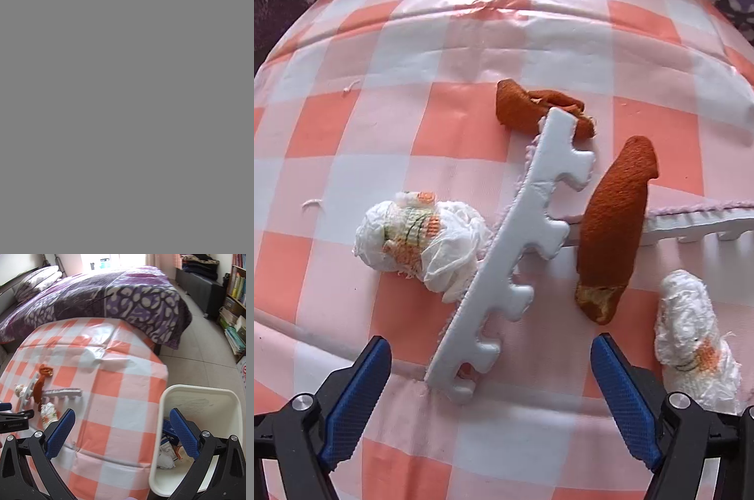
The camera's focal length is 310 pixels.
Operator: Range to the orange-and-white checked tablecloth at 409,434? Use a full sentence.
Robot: The distance from the camera to the orange-and-white checked tablecloth at 409,434 comes out to 136 mm.
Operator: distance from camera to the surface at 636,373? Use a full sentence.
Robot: Relative to the camera, the surface at 636,373 sits at a depth of 85 mm.
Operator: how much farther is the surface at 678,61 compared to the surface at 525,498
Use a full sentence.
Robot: Depth-wise, the surface at 678,61 exceeds the surface at 525,498 by 28 mm.
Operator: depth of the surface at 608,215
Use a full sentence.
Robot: The distance between the lens and the surface at 608,215 is 106 mm.
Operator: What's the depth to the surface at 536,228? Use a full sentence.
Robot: The distance from the camera to the surface at 536,228 comes out to 114 mm.
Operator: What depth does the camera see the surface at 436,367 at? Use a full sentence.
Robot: Looking through the camera, the surface at 436,367 is about 122 mm away.
